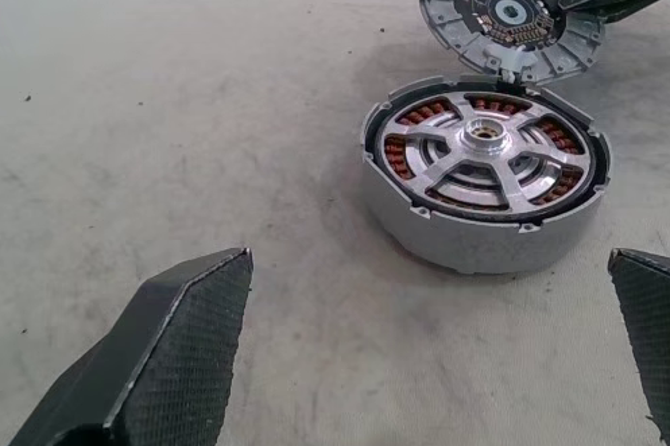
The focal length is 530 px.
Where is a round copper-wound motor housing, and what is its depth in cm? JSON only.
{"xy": [487, 170], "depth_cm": 20.1}
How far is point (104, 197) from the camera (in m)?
0.220
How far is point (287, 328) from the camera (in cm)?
18.3
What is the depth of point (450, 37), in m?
0.233
